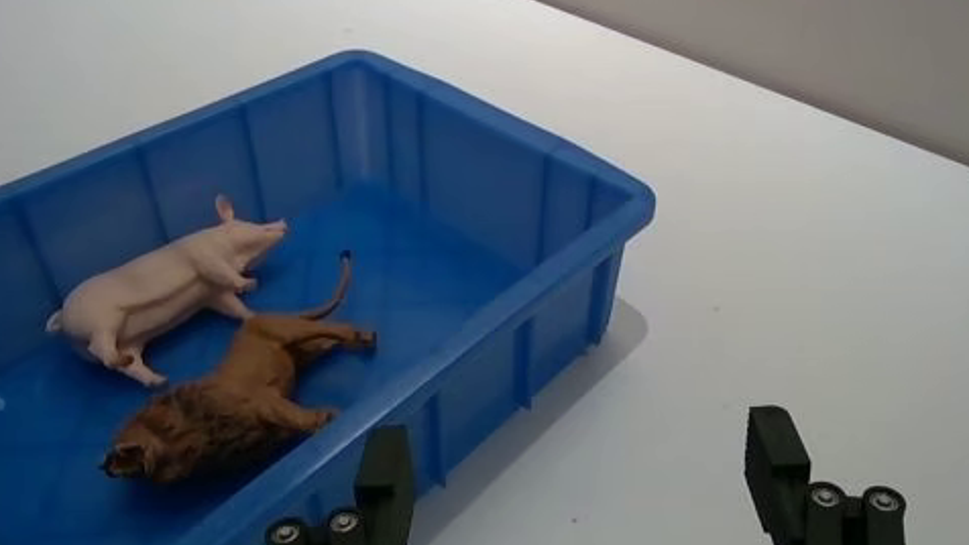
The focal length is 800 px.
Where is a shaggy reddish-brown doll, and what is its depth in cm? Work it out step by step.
Pixel: (226, 417)
Edges: (133, 477), (351, 327)
Size in the image = √((351 - 133)² + (477 - 327)²) = 265 px
Physical size ≈ 9.0 cm
Depth = focal length · physical size / size in the image = 800 · 9.0 / 265 = 27.2 cm
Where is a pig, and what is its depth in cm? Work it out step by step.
Pixel: (133, 304)
Edges: (90, 357), (269, 221)
Size in the image = √((269 - 90)² + (357 - 221)²) = 225 px
Physical size ≈ 8.7 cm
Depth = focal length · physical size / size in the image = 800 · 8.7 / 225 = 30.9 cm
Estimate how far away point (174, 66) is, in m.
0.501
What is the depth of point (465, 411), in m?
0.275
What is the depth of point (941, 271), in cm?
40.5
